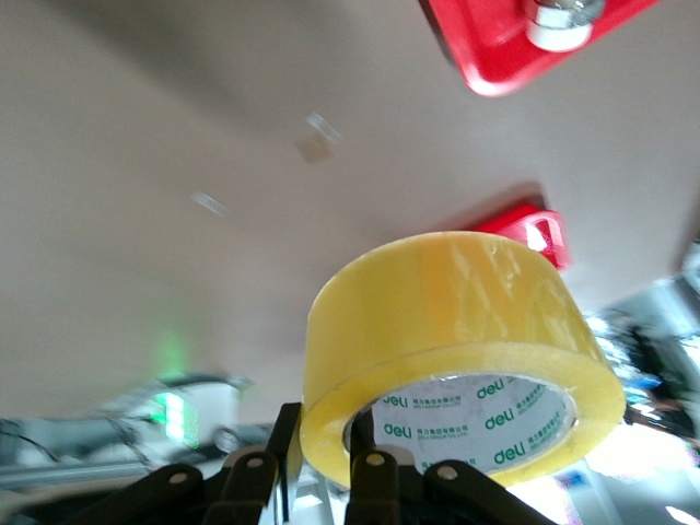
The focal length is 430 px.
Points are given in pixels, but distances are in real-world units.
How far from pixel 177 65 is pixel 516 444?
0.990 feet

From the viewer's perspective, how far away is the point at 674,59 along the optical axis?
402 mm

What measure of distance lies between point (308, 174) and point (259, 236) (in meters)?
0.105

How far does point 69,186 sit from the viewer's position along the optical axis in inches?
13.67

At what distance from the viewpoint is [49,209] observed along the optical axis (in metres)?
0.363

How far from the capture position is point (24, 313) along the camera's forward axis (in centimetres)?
47.9

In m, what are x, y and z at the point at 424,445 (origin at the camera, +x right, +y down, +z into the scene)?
(0.031, 0.078, 0.185)

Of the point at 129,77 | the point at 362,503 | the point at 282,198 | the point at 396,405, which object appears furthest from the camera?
the point at 282,198

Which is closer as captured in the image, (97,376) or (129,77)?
(129,77)

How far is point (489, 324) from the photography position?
114mm

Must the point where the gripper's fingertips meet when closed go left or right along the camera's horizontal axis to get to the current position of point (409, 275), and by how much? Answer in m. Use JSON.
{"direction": "right", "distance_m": 0.028}

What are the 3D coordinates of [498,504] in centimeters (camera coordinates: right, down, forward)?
(3.3, 5.4, 9.6)

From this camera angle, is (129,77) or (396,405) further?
(129,77)

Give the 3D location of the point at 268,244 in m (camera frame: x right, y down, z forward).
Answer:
(-0.098, -0.026, 0.490)

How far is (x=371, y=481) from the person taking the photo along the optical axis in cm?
10.7

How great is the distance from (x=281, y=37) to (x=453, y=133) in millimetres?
193

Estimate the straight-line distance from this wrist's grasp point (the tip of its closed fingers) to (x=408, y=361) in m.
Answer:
0.065

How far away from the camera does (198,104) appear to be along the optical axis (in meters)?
0.315

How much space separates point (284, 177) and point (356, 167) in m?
0.070

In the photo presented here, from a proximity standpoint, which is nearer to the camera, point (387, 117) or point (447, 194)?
point (387, 117)

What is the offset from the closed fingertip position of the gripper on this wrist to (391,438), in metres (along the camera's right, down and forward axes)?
(0.027, 0.012, 0.018)

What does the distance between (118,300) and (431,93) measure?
0.428m

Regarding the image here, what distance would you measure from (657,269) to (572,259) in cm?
35.7

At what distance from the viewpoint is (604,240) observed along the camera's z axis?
2.420 ft

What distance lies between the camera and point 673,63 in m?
0.406

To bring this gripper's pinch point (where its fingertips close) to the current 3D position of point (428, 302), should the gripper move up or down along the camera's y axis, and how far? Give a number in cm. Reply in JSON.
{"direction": "up", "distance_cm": 5.2}

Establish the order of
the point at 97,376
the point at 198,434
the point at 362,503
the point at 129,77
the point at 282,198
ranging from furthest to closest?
the point at 198,434 > the point at 97,376 > the point at 282,198 > the point at 129,77 > the point at 362,503
